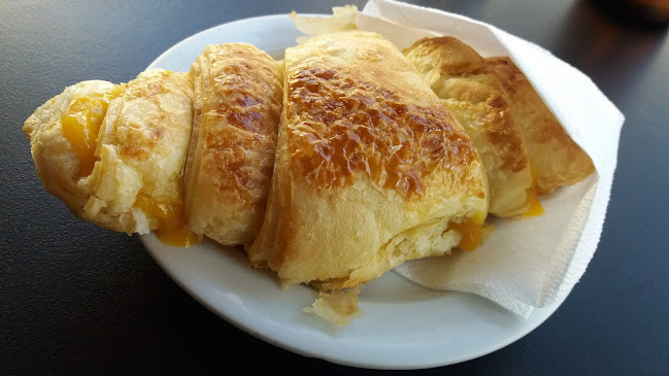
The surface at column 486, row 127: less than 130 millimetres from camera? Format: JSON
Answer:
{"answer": false}
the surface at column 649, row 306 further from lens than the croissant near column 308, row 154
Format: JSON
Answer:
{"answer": true}
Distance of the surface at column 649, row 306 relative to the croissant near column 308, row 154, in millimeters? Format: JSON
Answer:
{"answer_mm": 178}
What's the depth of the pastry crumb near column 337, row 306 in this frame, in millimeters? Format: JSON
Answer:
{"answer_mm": 201}
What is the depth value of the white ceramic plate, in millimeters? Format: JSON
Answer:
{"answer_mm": 217}
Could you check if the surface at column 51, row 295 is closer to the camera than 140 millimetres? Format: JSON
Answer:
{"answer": false}
